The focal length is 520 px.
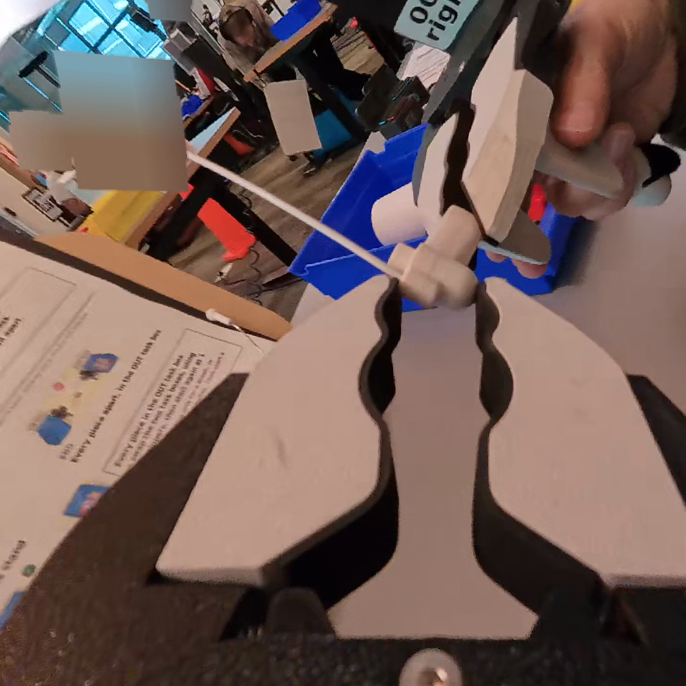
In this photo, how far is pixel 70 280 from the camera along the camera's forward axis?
1.469 ft

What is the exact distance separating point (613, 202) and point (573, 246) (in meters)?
0.246

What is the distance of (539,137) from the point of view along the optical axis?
0.498 ft

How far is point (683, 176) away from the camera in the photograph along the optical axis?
39.7cm

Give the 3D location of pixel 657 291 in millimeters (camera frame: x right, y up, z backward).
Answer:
(237, 39, -352)

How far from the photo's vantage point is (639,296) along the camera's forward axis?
361mm

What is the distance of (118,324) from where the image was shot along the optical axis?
1.446 feet

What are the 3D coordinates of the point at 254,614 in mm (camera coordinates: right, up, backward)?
(-10, -32, -66)

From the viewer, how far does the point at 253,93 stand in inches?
155.46

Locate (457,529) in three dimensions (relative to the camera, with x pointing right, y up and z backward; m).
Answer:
(0.084, -0.130, -0.361)

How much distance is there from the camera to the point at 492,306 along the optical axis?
10.9 cm

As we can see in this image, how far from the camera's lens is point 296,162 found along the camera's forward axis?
4378 mm

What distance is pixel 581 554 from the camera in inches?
2.39

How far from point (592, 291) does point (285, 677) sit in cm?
41.3
